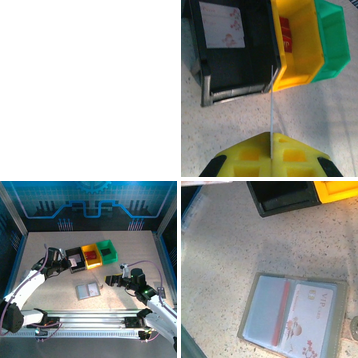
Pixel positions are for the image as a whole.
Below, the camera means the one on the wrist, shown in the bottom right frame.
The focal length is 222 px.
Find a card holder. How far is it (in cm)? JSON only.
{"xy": [295, 316], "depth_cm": 28.0}
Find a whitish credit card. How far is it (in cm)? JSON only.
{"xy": [310, 325], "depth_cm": 26.3}
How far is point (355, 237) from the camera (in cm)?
28.5
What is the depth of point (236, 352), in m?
0.33
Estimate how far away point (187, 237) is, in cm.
63.0
